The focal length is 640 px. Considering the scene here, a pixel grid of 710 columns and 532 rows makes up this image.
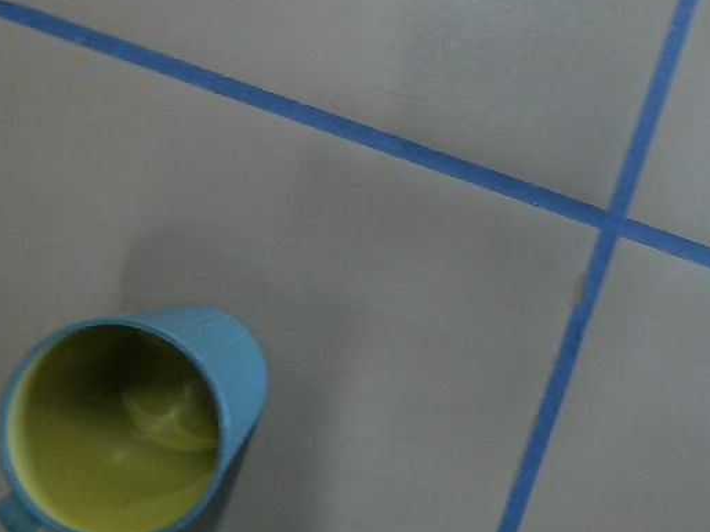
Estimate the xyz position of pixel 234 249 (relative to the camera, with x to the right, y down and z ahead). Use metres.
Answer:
(-0.061, -0.008, 0.327)

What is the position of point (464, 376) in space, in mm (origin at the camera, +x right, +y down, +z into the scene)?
(56, 56, 324)

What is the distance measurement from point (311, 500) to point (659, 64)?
0.28 metres

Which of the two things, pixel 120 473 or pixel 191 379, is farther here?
pixel 191 379

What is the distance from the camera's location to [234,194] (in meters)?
0.33

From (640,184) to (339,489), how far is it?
0.22m

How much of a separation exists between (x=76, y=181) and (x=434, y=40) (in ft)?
0.64

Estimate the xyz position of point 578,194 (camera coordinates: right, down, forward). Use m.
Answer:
(0.114, -0.037, 0.319)

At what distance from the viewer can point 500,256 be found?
322 millimetres

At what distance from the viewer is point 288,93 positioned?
0.33m

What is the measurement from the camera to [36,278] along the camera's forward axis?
331 millimetres

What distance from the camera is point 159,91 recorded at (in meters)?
0.33

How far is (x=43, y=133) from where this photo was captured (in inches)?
12.99

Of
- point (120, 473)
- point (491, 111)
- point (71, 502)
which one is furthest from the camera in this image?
point (491, 111)

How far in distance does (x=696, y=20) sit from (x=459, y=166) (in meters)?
0.14

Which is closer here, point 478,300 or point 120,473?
point 120,473

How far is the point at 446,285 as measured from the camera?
1.060ft

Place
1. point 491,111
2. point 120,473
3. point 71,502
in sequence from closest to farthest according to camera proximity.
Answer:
point 71,502 < point 120,473 < point 491,111

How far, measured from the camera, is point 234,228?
0.33 metres

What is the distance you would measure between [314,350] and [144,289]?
3.59 inches

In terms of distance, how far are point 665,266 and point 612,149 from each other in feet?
0.21

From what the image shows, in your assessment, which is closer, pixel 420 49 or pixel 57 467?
pixel 57 467

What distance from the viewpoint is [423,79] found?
32.2 centimetres
